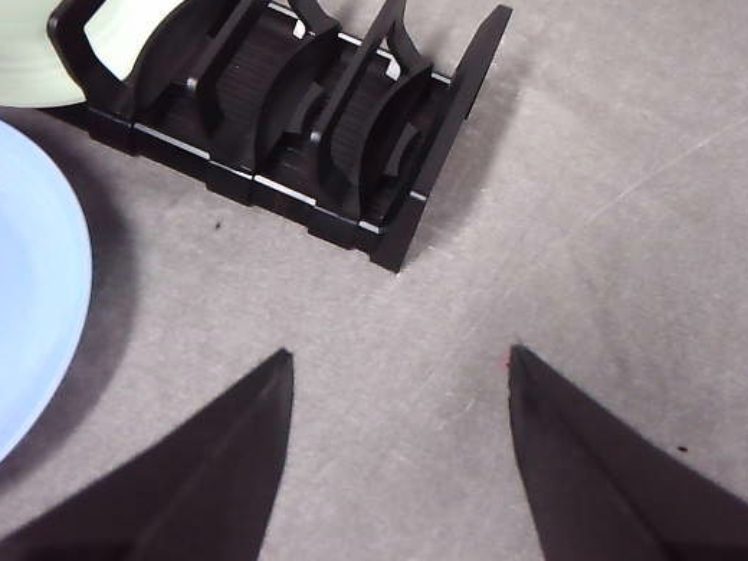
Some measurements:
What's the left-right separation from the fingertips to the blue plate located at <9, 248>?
Left: 18.0 centimetres
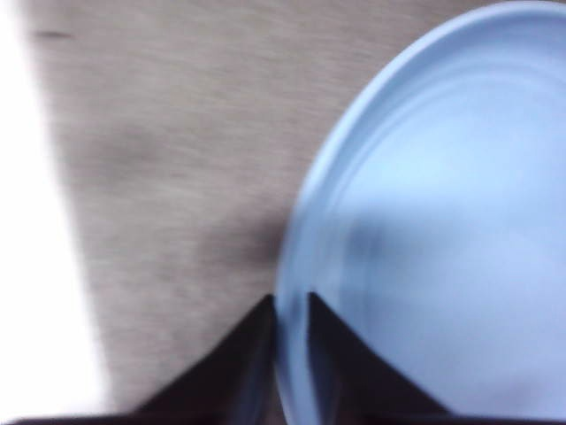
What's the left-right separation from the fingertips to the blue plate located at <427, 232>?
Right: 5.1 centimetres
